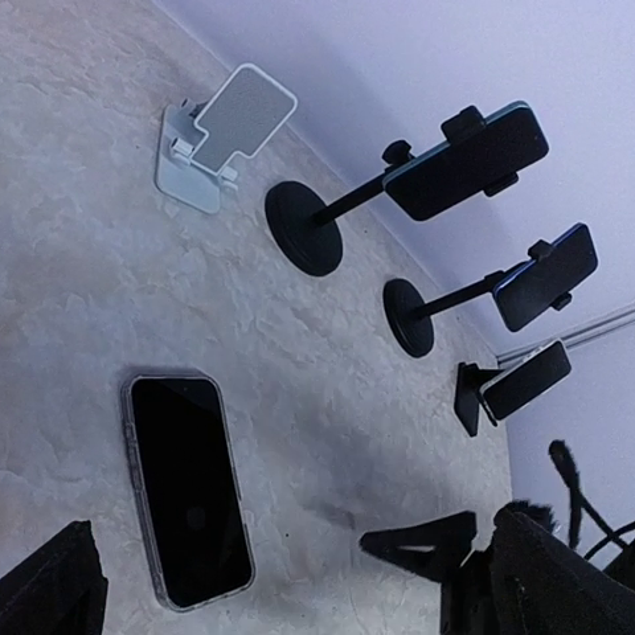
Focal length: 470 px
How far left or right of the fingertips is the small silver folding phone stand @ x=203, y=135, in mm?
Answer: Left by 71 millimeters.
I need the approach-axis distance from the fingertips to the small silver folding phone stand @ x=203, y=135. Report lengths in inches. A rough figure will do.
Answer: Approx. 13 inches.
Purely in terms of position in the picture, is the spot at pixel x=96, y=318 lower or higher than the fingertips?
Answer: Higher.
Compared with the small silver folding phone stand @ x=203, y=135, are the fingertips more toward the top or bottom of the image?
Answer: Bottom.
